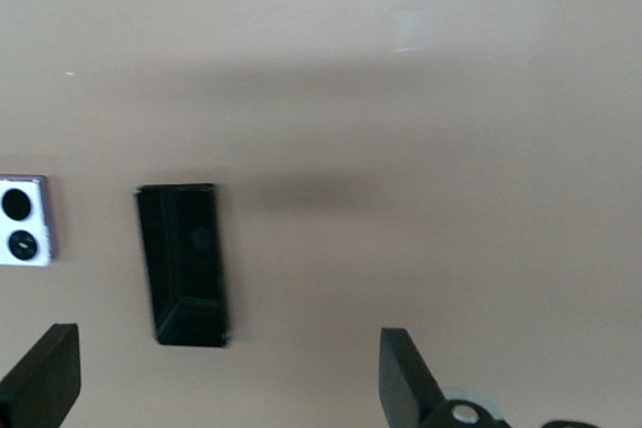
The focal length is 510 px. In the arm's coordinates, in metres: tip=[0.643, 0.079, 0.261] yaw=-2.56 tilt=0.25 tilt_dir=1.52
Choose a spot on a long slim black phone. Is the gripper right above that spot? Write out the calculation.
Long slim black phone: at (183, 262)
Where the gripper would land: (298, 127)
Offset right in the picture: about -0.102 m
Offset up in the picture: about -0.124 m
Picture right, in the arm's axes = (cos(yaw), sin(yaw)) = (cos(-2.56), sin(-2.56)) = (-0.836, -0.549)
Picture up, in the arm's axes = (-sin(yaw), cos(yaw)) = (0.549, -0.836)
Move = offset right * picture right + offset up * picture up = -0.102 * (-0.836, -0.549) + (-0.124) * (0.549, -0.836) = (0.017, 0.160) m
Goal = tip + move = (0.643, 0.079) + (0.017, 0.160) = (0.660, 0.239) m
Length of the move = sqrt(0.017^2 + 0.160^2) = 0.161 m
Lined up (within 0.02 m)? 0.161 >= 0.02, so no
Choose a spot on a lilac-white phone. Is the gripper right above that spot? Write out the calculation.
Lilac-white phone: at (9, 219)
Where the gripper would land: (298, 127)
Offset right in the picture: about -0.263 m
Offset up in the picture: about -0.087 m
Picture right, in the arm's axes = (cos(yaw), sin(yaw)) = (cos(-2.56), sin(-2.56)) = (-0.836, -0.549)
Picture up, in the arm's axes = (-sin(yaw), cos(yaw)) = (0.549, -0.836)
Move = offset right * picture right + offset up * picture up = -0.263 * (-0.836, -0.549) + (-0.087) * (0.549, -0.836) = (0.172, 0.217) m
Goal = tip + move = (0.643, 0.079) + (0.172, 0.217) = (0.815, 0.296) m
Length of the move = sqrt(0.172^2 + 0.217^2) = 0.277 m
Lined up (within 0.02 m)? 0.277 >= 0.02, so no
